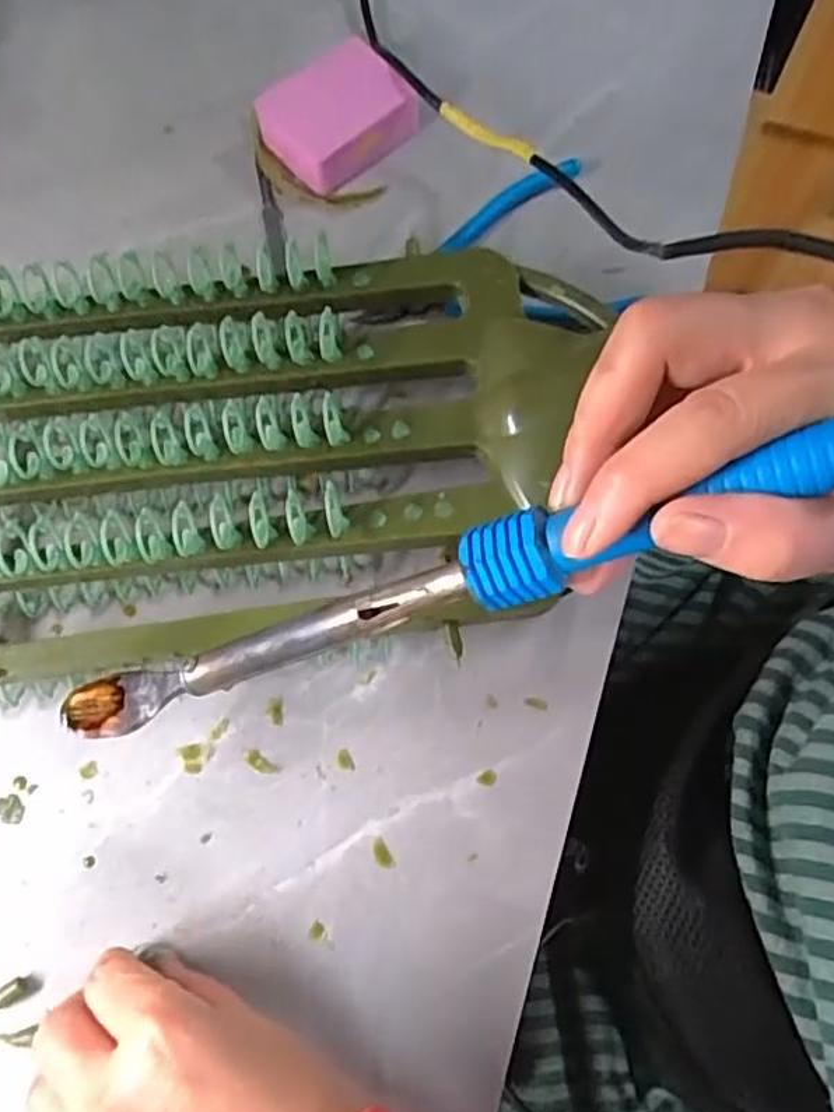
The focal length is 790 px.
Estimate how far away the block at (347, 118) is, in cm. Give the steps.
Edges: (277, 164), (393, 71)
Real size ≈ 8.2 cm
Apparent size = √((393 - 277)² + (164 - 71)²) = 149 px
Distance from the camera = focal length × real size / apparent size = 790 × 8.2 / 149 = 43.5 cm
